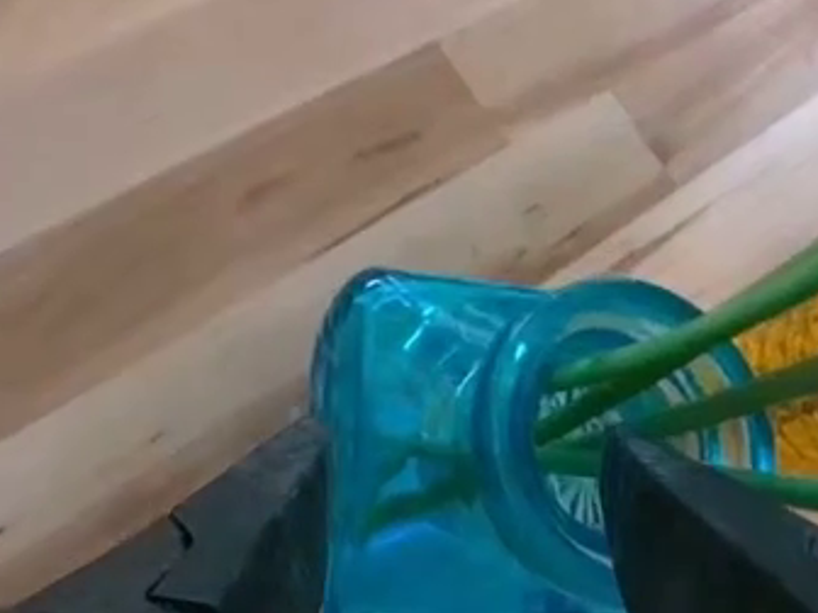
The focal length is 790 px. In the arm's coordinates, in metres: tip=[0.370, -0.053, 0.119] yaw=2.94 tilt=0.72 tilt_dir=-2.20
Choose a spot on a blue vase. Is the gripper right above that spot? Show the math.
Blue vase: pixel (468, 558)
Spot straight below the gripper: (410, 481)
Gap right in the image: about 0.011 m
Gap up in the image: about -0.013 m
Image right, in the arm's axes = (cos(yaw), sin(yaw)) = (cos(2.94), sin(2.94)) = (-0.980, 0.200)
Image up, in the arm's axes = (-sin(yaw), cos(yaw)) = (-0.200, -0.980)
Move = gap right * image right + gap up * image up = 0.011 * (-0.980, 0.200) + (-0.013) * (-0.200, -0.980) = (-0.008, 0.015) m
New position = tip + move = (0.370, -0.053) + (-0.008, 0.015) = (0.362, -0.038) m
Distance to move = sqrt((-0.008)^2 + 0.015^2) = 0.017 m
Lined up (within 0.02 m)? 0.017 < 0.02, so yes
